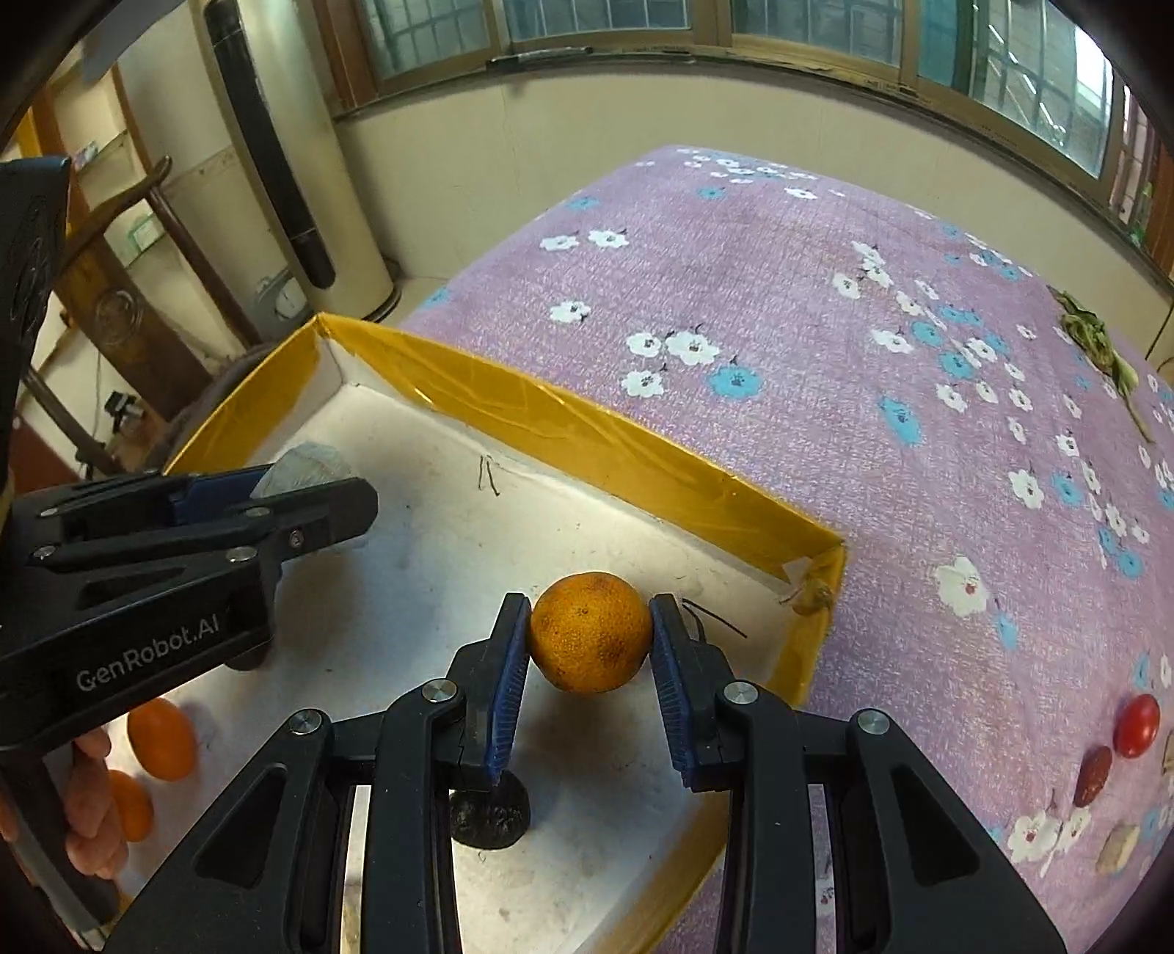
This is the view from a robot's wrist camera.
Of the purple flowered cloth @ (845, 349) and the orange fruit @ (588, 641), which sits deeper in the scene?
Farther: the purple flowered cloth
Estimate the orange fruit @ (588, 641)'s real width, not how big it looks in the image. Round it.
Something like 3 centimeters.
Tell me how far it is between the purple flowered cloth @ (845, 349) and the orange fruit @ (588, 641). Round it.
It comes to 20 centimeters.
